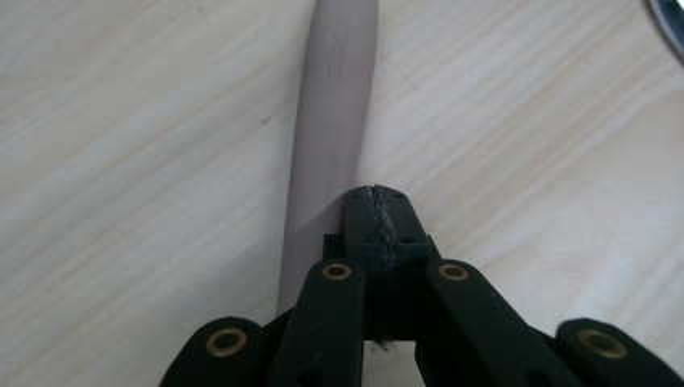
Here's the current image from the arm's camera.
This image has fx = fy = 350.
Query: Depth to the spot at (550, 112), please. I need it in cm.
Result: 12.1 cm
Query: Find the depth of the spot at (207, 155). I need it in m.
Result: 0.121 m
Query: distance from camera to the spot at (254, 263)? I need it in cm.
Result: 11.2 cm
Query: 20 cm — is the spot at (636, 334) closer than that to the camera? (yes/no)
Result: Yes
